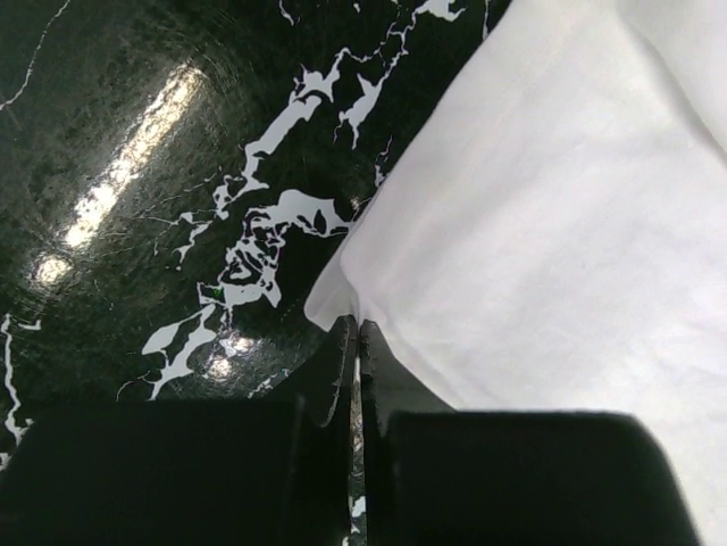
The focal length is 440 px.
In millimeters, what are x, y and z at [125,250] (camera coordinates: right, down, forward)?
(-77, -9, 142)

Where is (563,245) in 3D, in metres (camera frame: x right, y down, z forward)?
(0.078, -0.013, 0.173)

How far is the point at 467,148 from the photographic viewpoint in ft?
0.505

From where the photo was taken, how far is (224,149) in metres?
0.139

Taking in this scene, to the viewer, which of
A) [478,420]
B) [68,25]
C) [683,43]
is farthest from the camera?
[683,43]

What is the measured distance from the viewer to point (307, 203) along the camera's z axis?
0.149 m

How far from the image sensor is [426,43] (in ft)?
0.463

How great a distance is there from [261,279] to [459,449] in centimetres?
12.5

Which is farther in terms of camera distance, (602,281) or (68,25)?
(602,281)

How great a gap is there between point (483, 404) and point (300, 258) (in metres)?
0.102

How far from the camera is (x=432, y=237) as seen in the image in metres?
0.161

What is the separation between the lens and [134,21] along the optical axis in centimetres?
12.3

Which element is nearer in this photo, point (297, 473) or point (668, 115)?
point (297, 473)

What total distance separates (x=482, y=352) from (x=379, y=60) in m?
0.116

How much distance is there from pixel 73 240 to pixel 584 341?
19.8 centimetres

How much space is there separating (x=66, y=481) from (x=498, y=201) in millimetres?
152

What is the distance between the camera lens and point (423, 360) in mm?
176

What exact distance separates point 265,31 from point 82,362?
0.124 meters

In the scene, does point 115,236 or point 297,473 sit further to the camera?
point 115,236

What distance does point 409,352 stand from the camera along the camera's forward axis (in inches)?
6.85

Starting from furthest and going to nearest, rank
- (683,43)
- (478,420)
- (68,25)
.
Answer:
(683,43) → (68,25) → (478,420)

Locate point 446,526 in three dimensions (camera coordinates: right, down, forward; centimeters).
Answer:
(0.6, 2.0, 3.5)

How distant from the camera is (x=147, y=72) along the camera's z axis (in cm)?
12.8
